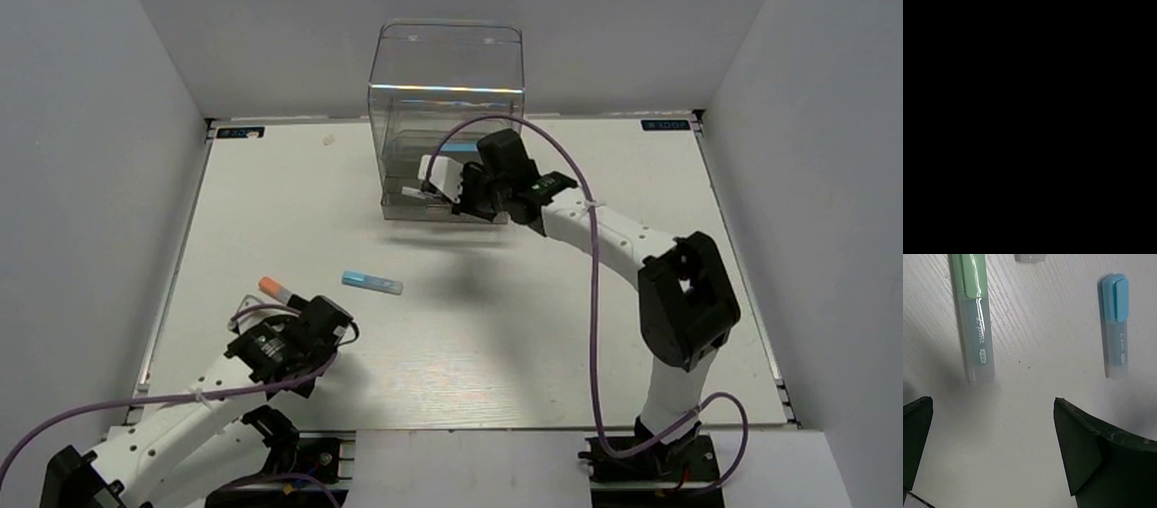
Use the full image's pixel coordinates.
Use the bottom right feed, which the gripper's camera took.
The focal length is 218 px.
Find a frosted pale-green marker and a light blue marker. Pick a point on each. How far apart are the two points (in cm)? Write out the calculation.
Frosted pale-green marker: at (973, 315), depth ~ 16.5 cm
Light blue marker: at (1115, 325), depth ~ 22.7 cm
Gap across the image ~ 14.2 cm
Depth gap = 22.7 - 16.5 = 6.2 cm
Distance = sqrt(gap across the image**2 + depth gap**2) = sqrt(14.2**2 + 6.2**2) = 15.5 cm
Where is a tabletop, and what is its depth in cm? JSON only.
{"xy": [1048, 309], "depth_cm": 20.3}
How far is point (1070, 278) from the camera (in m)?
0.20
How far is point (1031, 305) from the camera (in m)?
0.20
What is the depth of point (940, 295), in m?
0.17
